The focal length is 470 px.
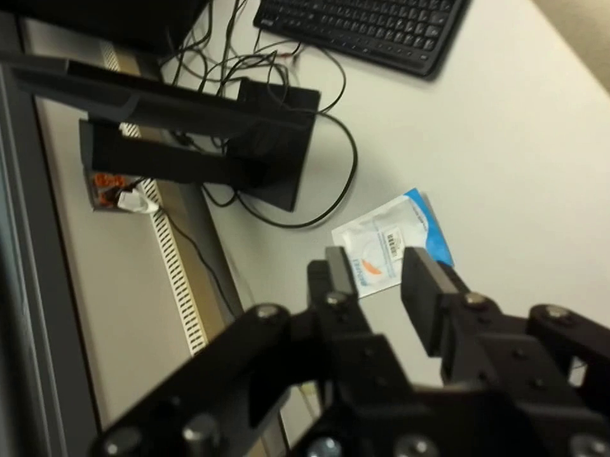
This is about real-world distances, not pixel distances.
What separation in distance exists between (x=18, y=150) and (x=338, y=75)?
701mm

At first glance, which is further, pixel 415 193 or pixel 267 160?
pixel 267 160

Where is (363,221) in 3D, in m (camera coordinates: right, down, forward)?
(0.106, -0.013, 0.844)

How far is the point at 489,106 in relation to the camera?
2.360 feet

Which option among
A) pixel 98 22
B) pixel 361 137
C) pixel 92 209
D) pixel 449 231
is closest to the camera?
pixel 449 231

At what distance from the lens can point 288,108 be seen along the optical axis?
107.4 centimetres

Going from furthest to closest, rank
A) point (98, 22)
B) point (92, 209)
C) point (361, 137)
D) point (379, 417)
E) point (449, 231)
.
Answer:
1. point (98, 22)
2. point (92, 209)
3. point (361, 137)
4. point (449, 231)
5. point (379, 417)

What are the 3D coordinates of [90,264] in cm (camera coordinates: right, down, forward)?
(-43.7, 7.5, 93.8)

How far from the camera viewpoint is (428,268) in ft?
0.50

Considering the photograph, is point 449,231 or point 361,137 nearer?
point 449,231

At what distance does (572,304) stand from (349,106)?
521 millimetres

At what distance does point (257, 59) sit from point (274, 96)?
0.489ft

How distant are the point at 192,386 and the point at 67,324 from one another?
852 mm

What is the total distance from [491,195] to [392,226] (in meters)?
0.17

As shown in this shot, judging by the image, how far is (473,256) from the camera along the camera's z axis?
713 mm

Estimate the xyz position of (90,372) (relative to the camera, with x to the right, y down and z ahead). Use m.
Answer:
(-0.378, 0.255, 0.811)

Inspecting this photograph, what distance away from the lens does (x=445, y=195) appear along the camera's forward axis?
759 mm

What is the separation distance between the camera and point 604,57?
1.34 meters

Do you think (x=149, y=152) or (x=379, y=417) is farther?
(x=149, y=152)

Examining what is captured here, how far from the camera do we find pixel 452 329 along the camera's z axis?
0.406ft

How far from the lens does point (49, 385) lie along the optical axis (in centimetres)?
76.2

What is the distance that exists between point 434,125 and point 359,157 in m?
0.16

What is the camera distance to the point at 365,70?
2.937 feet
